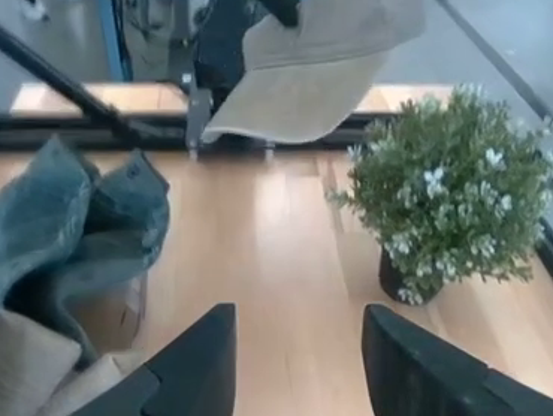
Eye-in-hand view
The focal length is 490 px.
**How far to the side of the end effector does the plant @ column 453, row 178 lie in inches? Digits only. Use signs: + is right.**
+6.0

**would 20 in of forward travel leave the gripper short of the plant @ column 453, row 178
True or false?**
false

